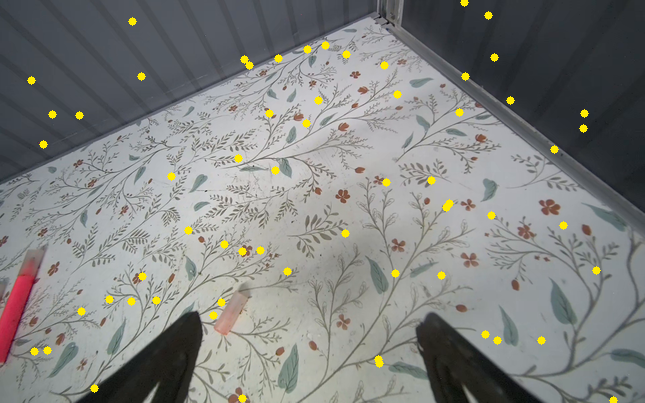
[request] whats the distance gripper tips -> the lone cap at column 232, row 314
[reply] 0.156 metres
